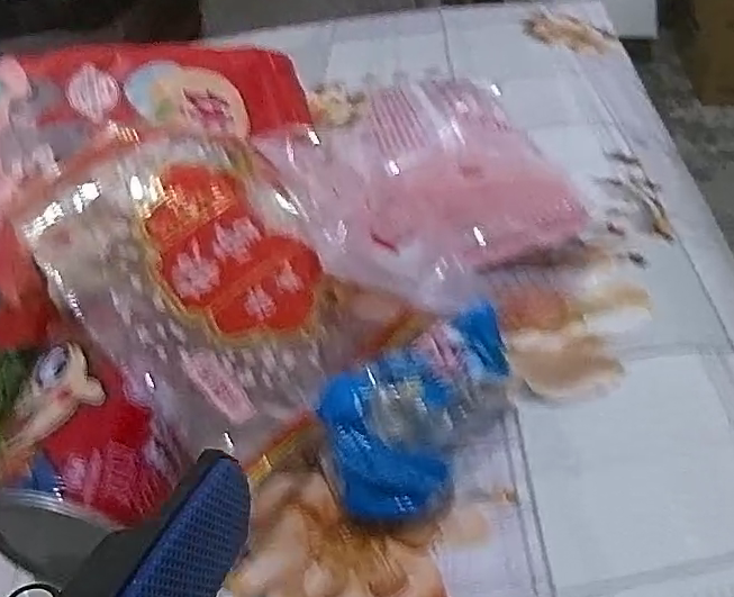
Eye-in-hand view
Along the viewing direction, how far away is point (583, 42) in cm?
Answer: 50.8cm
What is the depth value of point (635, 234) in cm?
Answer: 30.8cm
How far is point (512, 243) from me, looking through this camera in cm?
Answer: 28.3cm
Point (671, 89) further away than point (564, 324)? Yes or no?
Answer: yes
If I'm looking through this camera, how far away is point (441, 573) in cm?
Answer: 20.5cm
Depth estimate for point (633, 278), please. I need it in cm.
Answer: 28.6cm
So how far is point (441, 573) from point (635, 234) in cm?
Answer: 18.8cm
